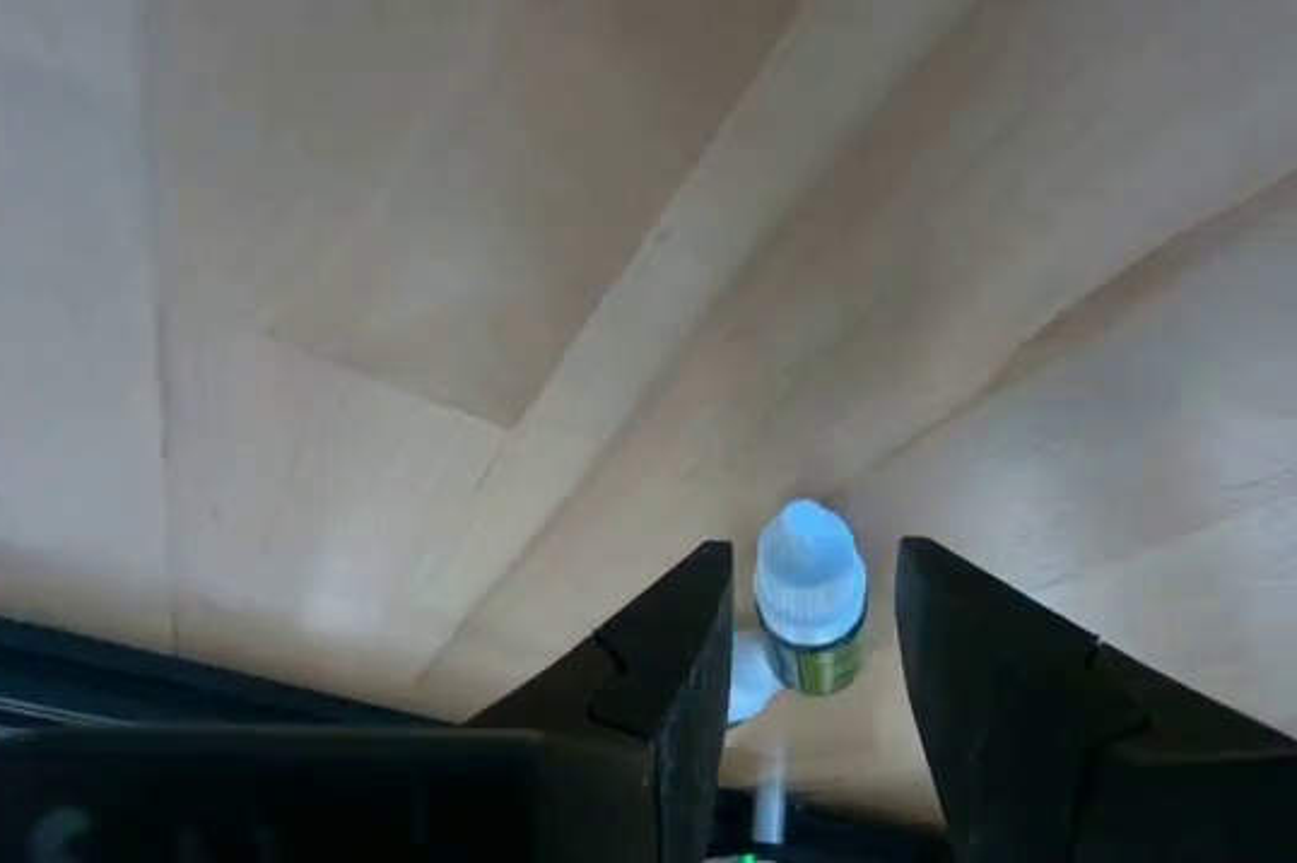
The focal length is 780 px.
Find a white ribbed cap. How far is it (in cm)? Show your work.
Position in the image: (811, 577)
Endpoints: (810, 502), (810, 644)
Apparent size = 644 - 502 = 142 px
Physical size ≈ 2.1 cm
Distance = focal length × physical size / apparent size = 780 × 2.1 / 142 = 11.5 cm
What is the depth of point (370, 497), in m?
0.14
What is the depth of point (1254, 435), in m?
0.10
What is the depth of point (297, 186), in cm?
8.1
